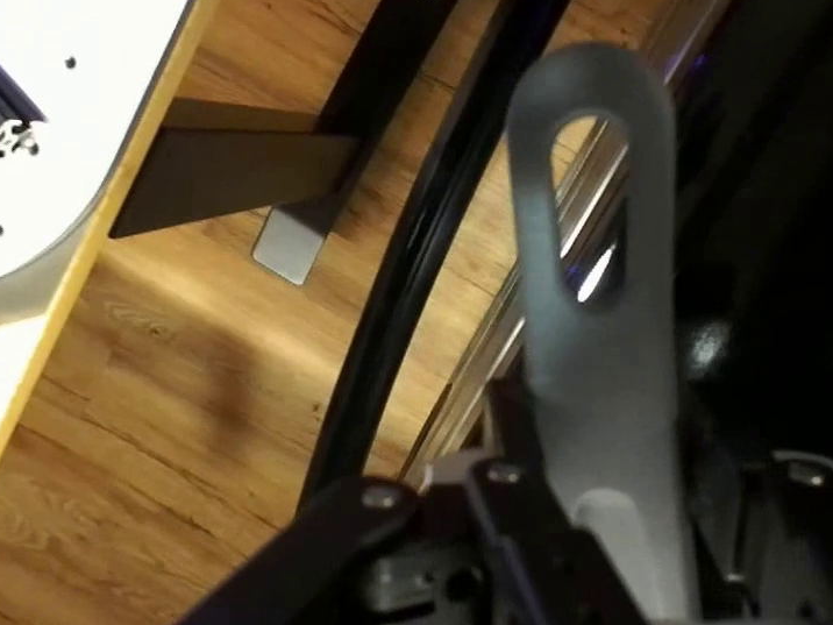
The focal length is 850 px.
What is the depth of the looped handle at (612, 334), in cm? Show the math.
Physical size ≈ 3.0 cm
Edge pixels: (523, 339), (674, 331)
Apparent size = √((674 − 523)² + (339 − 331)²) = 151 px
Distance from the camera = focal length × physical size ÷ apparent size = 850 × 3.0 ÷ 151 = 16.9 cm
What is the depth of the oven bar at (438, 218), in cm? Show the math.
Physical size ≈ 2.3 cm
Edge pixels: (405, 204), (458, 228)
Apparent size = √((458 − 405)² + (228 − 204)²) = 58 px
Distance from the camera = focal length × physical size ÷ apparent size = 850 × 2.3 ÷ 58 = 33.7 cm
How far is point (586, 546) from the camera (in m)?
0.102
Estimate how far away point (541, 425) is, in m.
0.169
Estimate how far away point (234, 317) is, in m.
1.221
